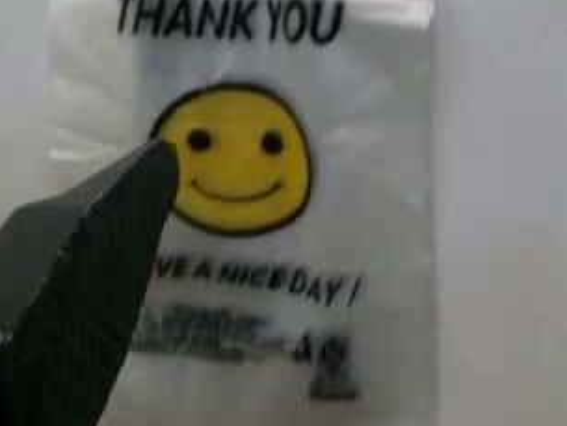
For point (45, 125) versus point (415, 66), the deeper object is point (45, 125).
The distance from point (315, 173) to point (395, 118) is 0.066 meters.
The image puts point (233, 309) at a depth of 0.488 meters.
